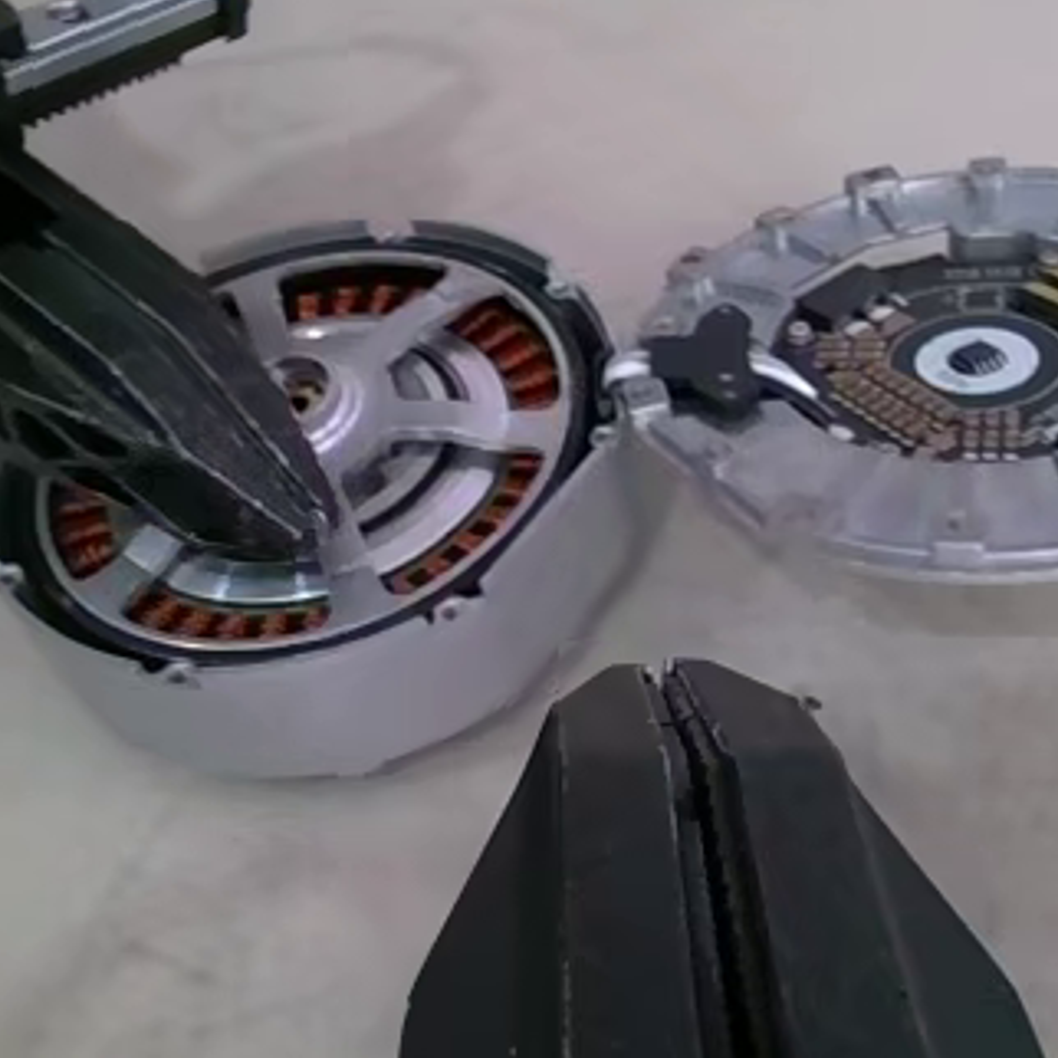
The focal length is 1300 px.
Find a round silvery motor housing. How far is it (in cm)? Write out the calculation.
Position in the image: (438, 359)
Edges: (102, 714), (577, 294)
Span in the image = sqrt((577 - 102)**2 + (714 - 294)**2) = 634 px
Physical span ~ 8.7 cm
Depth = focal length * physical span / span in the image = 1300 * 8.7 / 634 = 17.8 cm
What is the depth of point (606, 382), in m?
0.172
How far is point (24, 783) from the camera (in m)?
0.172
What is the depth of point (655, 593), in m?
0.177
